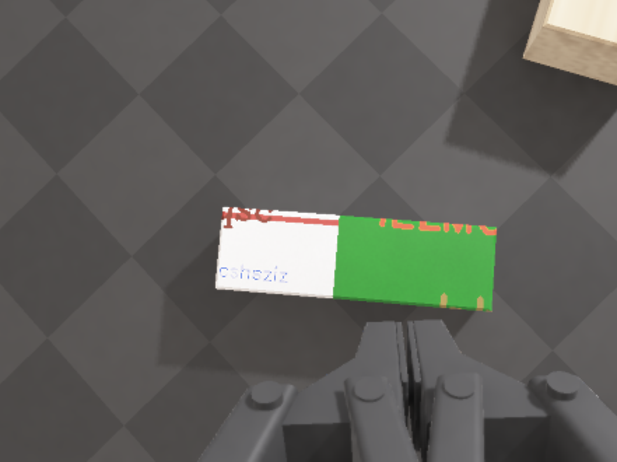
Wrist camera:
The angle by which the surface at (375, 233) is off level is 0 degrees.
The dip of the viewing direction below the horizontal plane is 81 degrees.
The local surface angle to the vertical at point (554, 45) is 0 degrees.
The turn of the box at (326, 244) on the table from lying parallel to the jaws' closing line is 7 degrees.
